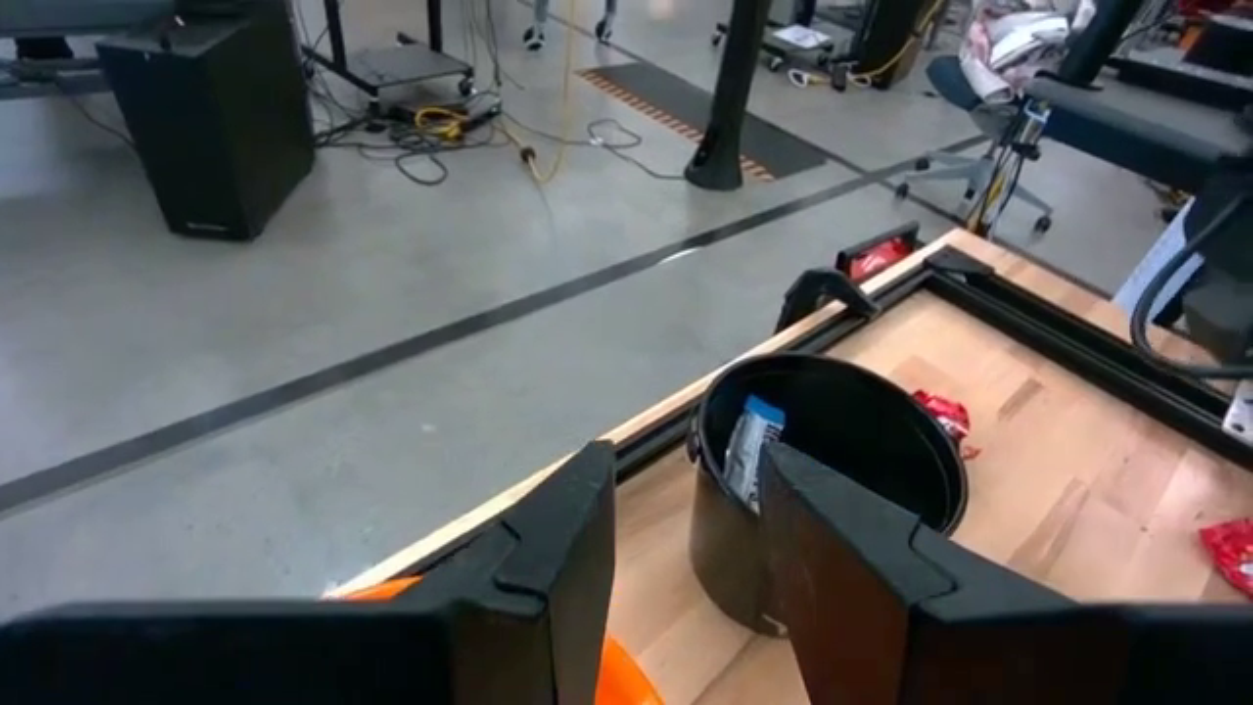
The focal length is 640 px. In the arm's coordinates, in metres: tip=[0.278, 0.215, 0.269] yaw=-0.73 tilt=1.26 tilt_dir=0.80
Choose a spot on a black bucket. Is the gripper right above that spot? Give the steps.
Black bucket: pixel (858, 423)
Where the gripper would land: below the picture
Offset right in the picture ~ 0.159 m
Offset up in the picture ~ 0.220 m
Picture right, in the arm's axes = (cos(yaw), sin(yaw)) = (cos(-0.73), sin(-0.73)) = (0.745, -0.667)
Picture up, in the arm's axes = (-sin(yaw), cos(yaw)) = (0.667, 0.745)
Move = offset right * picture right + offset up * picture up = 0.159 * (0.745, -0.667) + 0.220 * (0.667, 0.745) = (0.265, 0.058) m
Target = tip + move = (0.278, 0.215) + (0.265, 0.058) = (0.543, 0.273) m
Distance to move = sqrt(0.265**2 + 0.058**2) = 0.271 m
Lined up (within 0.02 m)? 0.271 >= 0.02, so no
